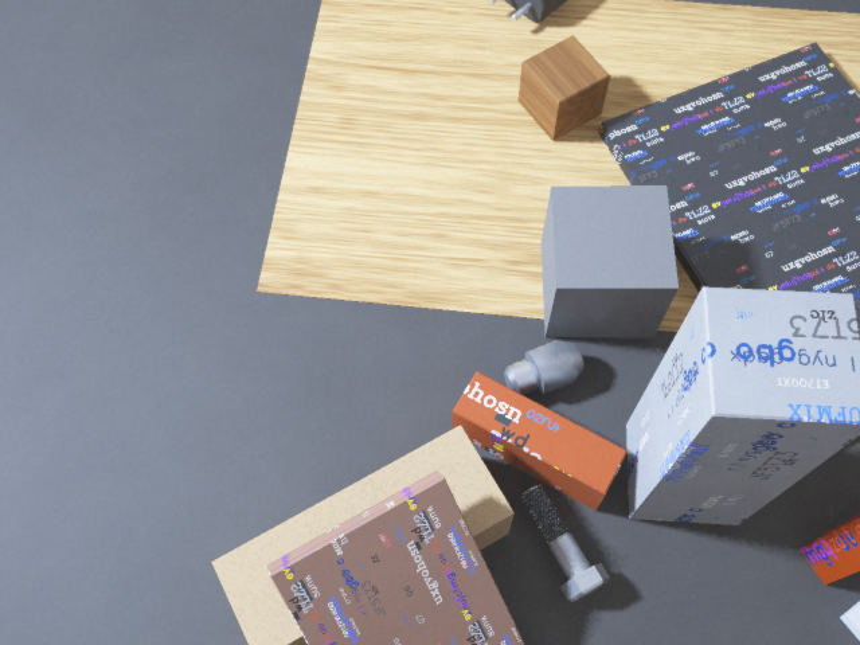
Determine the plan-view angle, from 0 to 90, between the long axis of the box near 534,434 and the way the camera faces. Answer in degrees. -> 57
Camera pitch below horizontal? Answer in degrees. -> 65
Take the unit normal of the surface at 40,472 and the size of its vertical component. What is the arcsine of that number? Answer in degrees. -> 90
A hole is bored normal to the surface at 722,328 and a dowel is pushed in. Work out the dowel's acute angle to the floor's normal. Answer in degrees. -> 0
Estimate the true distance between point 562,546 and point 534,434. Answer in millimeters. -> 51
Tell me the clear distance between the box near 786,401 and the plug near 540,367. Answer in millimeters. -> 32
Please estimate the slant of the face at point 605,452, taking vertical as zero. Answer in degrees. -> 90
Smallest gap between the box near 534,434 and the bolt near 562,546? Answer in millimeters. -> 4
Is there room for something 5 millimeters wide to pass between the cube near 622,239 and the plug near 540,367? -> yes
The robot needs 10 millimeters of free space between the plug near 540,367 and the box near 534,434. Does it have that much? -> no
